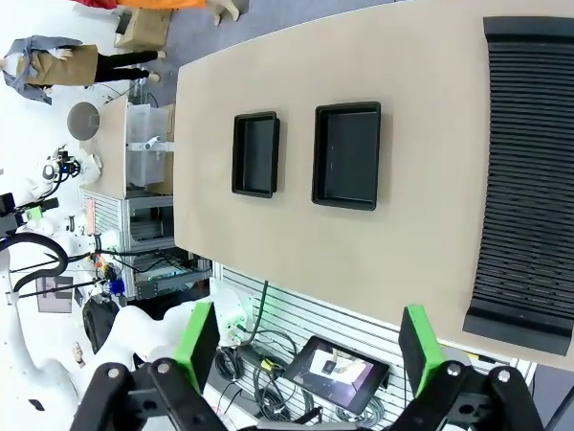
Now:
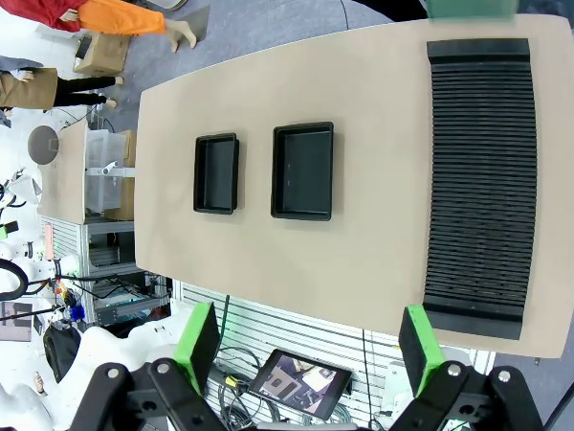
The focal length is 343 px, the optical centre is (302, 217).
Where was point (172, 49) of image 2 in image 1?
[215, 22]
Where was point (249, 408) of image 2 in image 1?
[283, 392]
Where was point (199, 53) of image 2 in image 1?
[242, 26]
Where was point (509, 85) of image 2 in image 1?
[573, 71]
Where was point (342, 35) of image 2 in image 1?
[389, 8]
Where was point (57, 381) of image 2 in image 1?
[94, 353]
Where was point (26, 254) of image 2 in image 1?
[68, 228]
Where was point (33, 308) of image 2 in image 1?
[74, 281]
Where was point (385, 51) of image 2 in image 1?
[436, 25]
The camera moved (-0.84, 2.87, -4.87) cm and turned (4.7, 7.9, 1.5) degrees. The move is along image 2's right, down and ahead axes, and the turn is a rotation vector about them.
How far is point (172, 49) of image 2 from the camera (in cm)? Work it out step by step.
Match in image 1: (215, 22)
Lens distortion: too large to triangulate
Depth by eye ~ 224.4 cm
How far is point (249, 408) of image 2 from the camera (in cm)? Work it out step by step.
Match in image 1: (283, 392)
Lens distortion: too large to triangulate
Depth by eye ~ 100.8 cm
